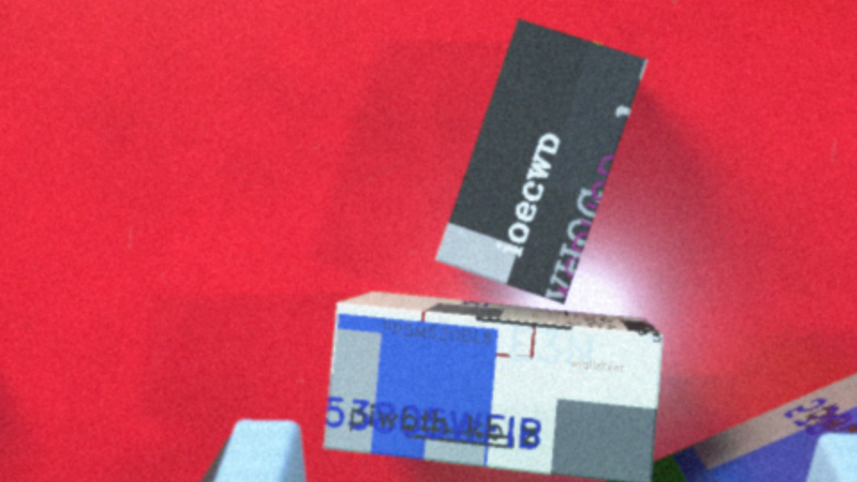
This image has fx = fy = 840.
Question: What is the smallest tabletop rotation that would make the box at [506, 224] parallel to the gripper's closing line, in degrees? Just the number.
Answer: 72

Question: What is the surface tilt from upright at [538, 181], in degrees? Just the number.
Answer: 90

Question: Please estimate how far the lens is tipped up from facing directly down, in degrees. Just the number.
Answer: 9

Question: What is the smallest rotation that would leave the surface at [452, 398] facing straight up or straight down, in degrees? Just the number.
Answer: 0

